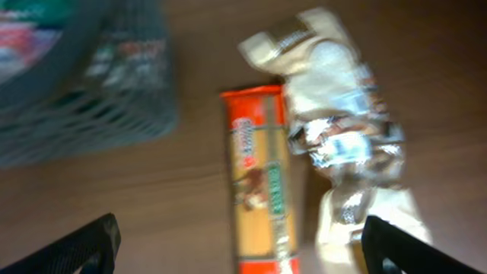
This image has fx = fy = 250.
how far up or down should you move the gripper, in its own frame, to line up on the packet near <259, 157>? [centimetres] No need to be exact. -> In the tool frame, the vertical correction needed to align with the packet near <259, 157> is 10 cm down.
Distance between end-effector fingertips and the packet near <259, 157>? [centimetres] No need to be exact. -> The fingertips are 26 cm from the packet near <259, 157>.
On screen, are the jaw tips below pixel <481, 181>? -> Yes.
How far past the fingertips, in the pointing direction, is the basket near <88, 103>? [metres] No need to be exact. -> Approximately 0.11 m.
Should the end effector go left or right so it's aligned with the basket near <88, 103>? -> Left, I think.
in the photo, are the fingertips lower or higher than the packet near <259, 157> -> The fingertips are lower in the photo.
